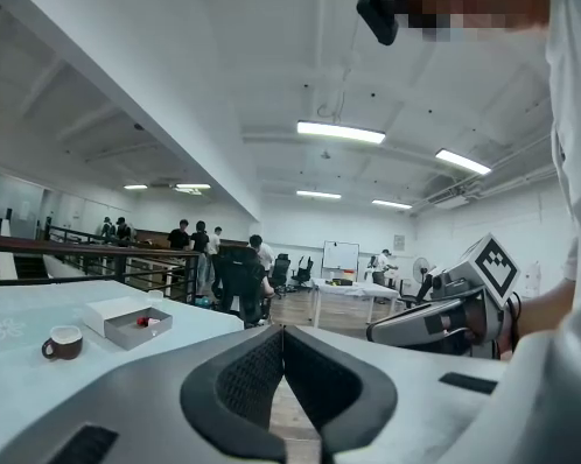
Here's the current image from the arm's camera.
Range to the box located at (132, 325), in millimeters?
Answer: 488 millimeters.
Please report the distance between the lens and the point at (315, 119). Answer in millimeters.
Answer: 3017 millimeters.
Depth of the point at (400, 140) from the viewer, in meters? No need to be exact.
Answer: 3.17 meters.
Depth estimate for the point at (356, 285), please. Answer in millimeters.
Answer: 2679 millimeters.
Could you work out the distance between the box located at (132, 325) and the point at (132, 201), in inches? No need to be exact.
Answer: 298 inches.
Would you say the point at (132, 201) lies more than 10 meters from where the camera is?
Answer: No.
